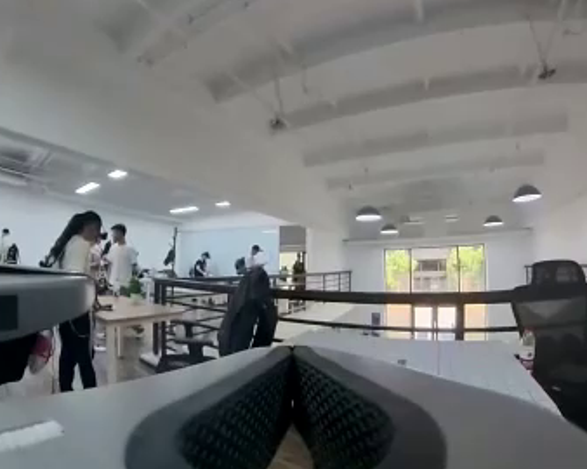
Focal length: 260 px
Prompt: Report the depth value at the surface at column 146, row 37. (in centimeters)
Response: Roughly 202.6 cm from the viewpoint.

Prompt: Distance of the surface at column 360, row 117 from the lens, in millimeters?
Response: 4079 mm or so.

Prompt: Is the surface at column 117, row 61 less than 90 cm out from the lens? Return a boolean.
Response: false

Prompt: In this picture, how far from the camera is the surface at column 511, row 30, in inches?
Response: It's about 78.6 in away.

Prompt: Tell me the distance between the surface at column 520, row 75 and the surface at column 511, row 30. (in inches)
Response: Approximately 37.9 in.

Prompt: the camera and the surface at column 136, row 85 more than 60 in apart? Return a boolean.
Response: true

